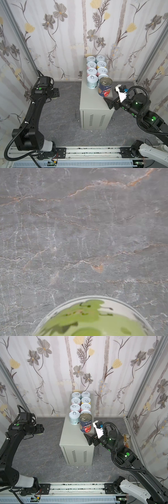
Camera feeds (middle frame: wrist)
### Checking: how far is the point at (113,227) from my camera right now? Give it in millimetres.
353

### What's the depth to the point at (73,172)? Give it in millimetres.
376

### How far off is the floor located at (50,217) from the point at (19,182)? Give it in millimetres.
83

